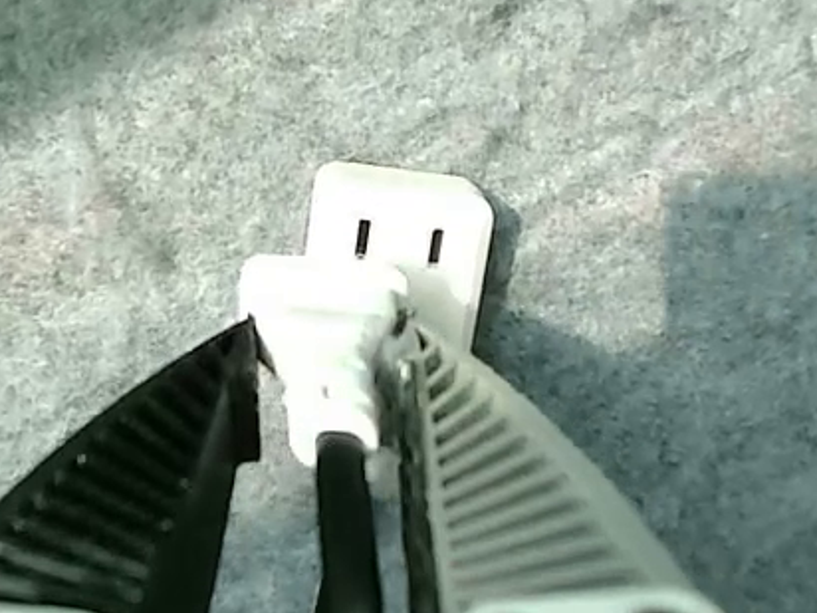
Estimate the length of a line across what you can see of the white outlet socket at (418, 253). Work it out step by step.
Real span ≈ 3.3 cm
Edges: (306, 235), (485, 265)
Span in pixels = √((485 − 306)² + (265 − 235)²) = 181 px
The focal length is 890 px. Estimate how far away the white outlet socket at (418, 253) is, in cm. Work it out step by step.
Distance from the camera = focal length × real span / span in pixels = 890 × 3.3 / 181 = 16.2 cm
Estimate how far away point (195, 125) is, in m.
0.160
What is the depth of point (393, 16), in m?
0.156
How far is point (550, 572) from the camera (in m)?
0.082
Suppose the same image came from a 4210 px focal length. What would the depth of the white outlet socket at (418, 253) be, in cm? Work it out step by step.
Distance from the camera = focal length × real span / span in pixels = 4210 × 3.3 / 181 = 76.8 cm
